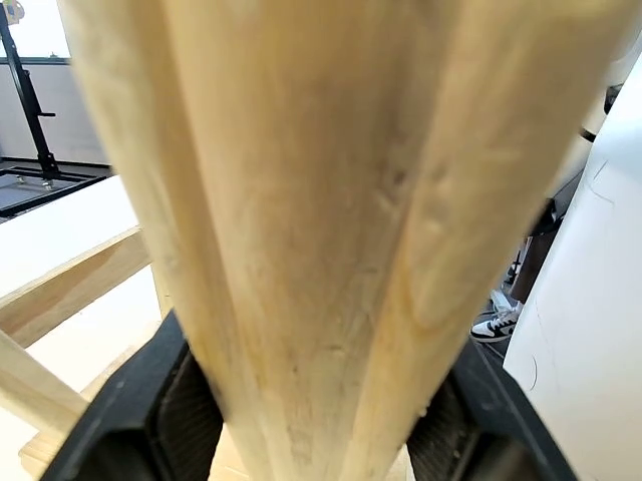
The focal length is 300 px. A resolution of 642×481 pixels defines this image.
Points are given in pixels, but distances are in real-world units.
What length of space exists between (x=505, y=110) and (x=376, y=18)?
0.022 metres

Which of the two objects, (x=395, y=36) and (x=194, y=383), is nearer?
(x=395, y=36)

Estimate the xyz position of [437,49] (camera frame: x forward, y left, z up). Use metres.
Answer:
(0.041, -0.016, 0.029)

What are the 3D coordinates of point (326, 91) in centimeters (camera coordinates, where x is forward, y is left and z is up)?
(4.2, -0.1, 2.4)

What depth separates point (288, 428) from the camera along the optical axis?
0.068 m

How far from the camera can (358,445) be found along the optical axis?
71 mm

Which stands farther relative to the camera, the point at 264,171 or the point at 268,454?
the point at 268,454

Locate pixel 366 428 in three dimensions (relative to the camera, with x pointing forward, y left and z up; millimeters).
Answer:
(67, -10, -36)

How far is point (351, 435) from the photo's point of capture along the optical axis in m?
0.068

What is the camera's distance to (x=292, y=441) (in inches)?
2.79

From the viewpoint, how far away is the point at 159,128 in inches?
1.92

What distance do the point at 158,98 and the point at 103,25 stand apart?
14mm

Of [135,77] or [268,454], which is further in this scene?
[268,454]

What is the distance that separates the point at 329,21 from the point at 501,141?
0.096 feet

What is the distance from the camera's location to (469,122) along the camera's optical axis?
0.044 m

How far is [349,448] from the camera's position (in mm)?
72

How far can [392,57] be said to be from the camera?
0.041 metres

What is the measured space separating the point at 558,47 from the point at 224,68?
4.7 cm

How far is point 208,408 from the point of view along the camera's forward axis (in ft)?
0.217
